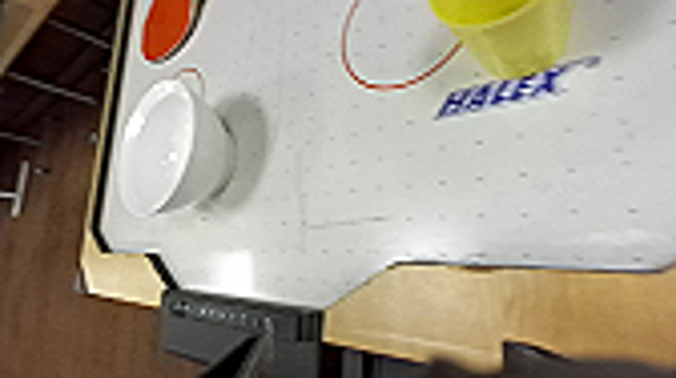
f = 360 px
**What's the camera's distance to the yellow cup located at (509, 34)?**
189 mm

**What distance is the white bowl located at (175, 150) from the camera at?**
434 mm

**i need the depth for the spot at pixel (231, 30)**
470 mm

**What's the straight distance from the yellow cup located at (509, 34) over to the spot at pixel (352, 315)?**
212 mm

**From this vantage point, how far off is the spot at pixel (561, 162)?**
220 mm

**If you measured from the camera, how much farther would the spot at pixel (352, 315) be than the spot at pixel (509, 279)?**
63 mm

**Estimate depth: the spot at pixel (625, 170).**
199 mm

